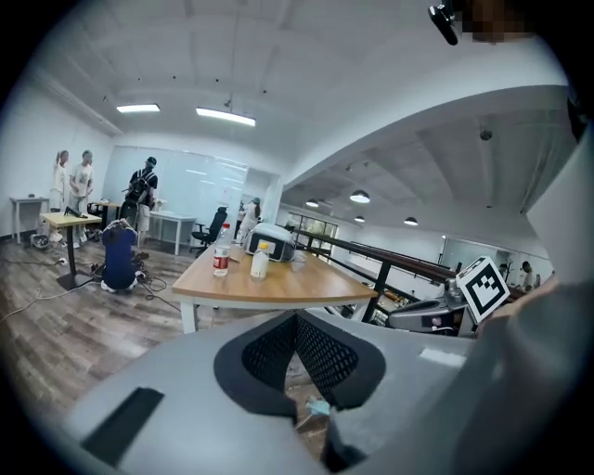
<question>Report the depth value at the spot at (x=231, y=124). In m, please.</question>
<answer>3.00 meters</answer>
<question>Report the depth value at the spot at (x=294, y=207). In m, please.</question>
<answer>6.84 meters</answer>
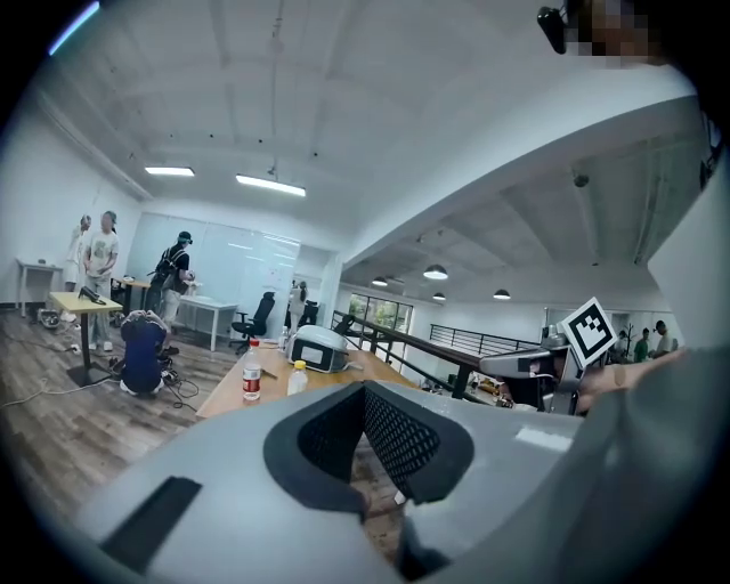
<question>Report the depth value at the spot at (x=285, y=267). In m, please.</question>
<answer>3.60 meters</answer>
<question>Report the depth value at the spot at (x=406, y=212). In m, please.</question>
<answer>1.78 meters</answer>
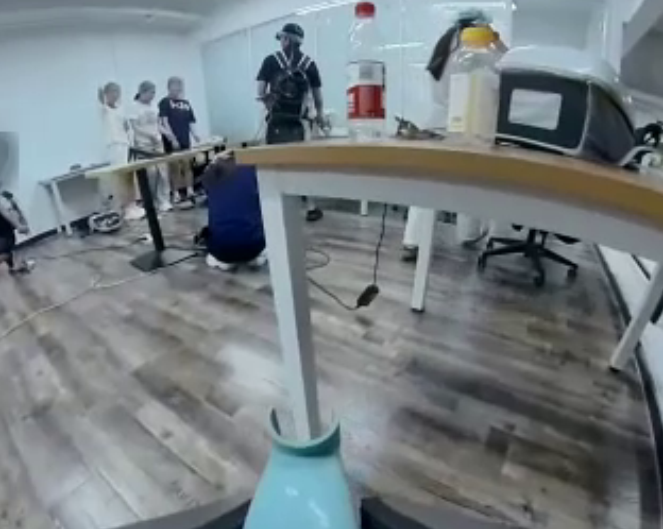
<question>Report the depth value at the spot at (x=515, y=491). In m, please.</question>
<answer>0.64 meters</answer>
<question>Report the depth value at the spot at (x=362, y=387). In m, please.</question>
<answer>1.03 meters</answer>
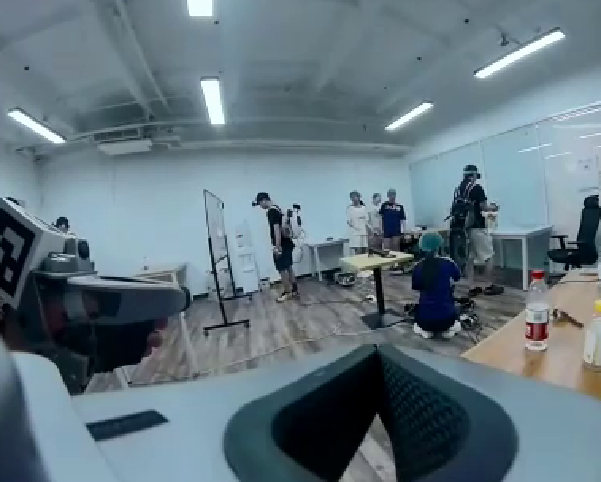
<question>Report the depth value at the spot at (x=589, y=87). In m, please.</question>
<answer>1.23 meters</answer>
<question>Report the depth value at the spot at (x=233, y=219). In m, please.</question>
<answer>4.86 meters</answer>
